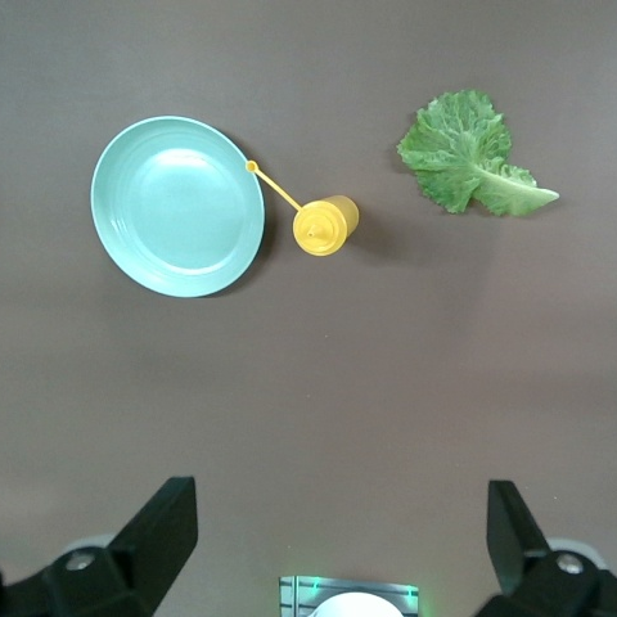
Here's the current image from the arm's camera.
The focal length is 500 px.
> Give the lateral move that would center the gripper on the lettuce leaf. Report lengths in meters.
0.095 meters right.
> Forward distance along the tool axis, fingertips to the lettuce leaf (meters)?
Roughly 0.388 meters.
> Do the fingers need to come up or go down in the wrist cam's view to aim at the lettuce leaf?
Up.
